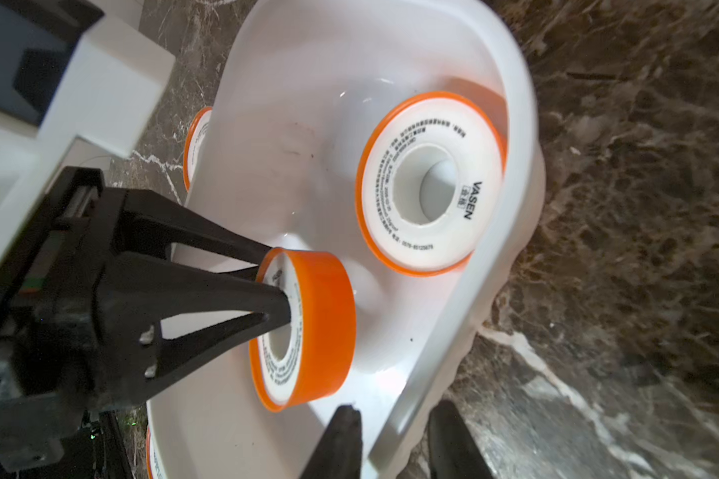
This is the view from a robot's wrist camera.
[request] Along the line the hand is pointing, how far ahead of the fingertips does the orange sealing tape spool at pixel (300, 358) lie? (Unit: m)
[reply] 0.04 metres
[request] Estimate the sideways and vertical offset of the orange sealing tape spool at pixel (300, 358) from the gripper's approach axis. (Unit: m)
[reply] left: 0.04 metres, down: 0.02 metres
